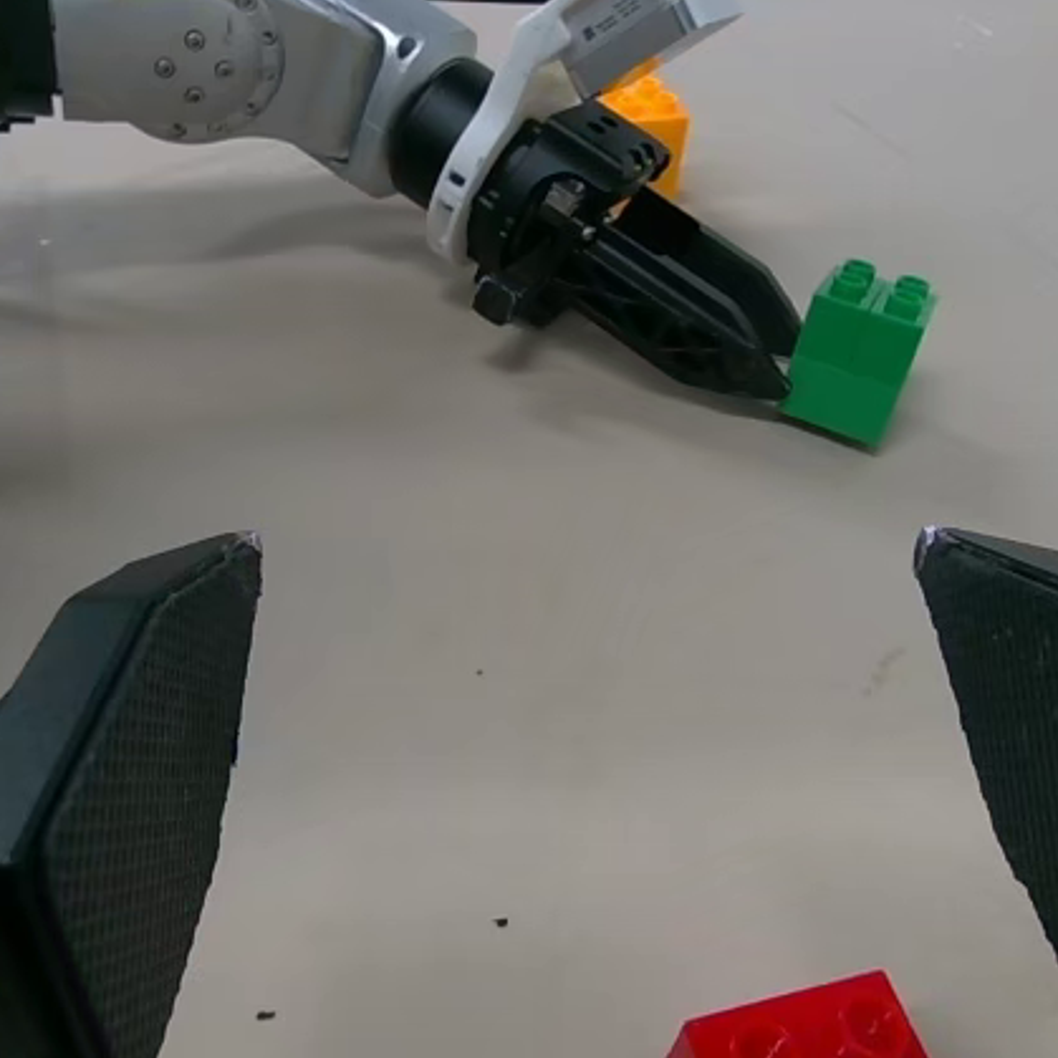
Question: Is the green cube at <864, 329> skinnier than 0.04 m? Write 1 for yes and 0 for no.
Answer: 1

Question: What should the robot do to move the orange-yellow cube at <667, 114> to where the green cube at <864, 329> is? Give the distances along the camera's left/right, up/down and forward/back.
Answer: Right by 0.034 m, then down by 0.089 m, then back by 0.101 m.

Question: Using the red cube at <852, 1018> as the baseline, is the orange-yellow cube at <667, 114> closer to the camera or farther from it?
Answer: Farther.

